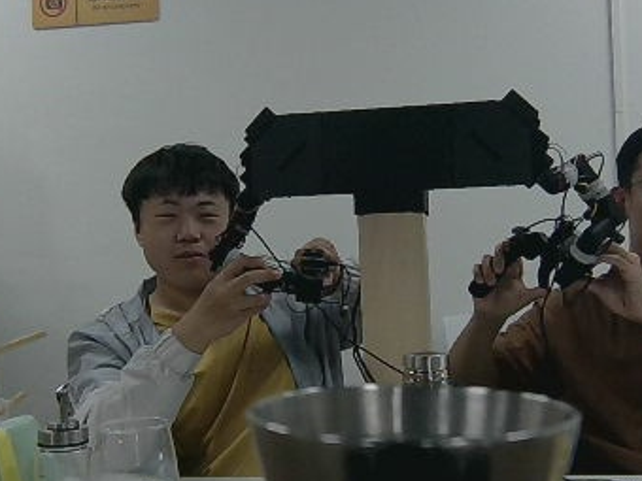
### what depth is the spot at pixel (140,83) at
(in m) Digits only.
2.71

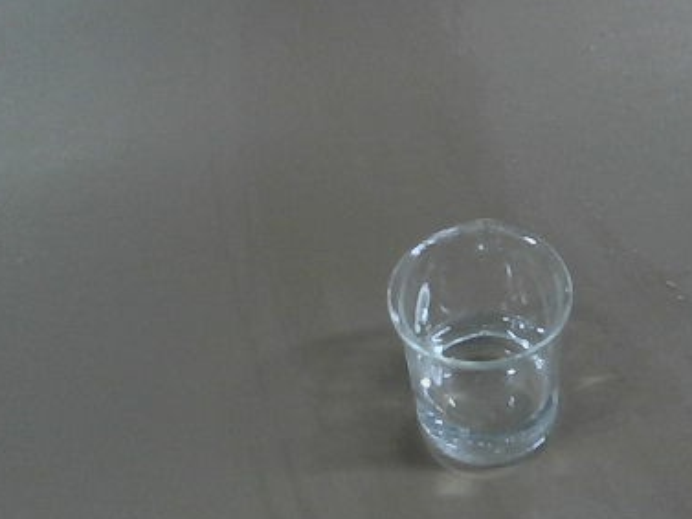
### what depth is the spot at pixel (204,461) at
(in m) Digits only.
0.28

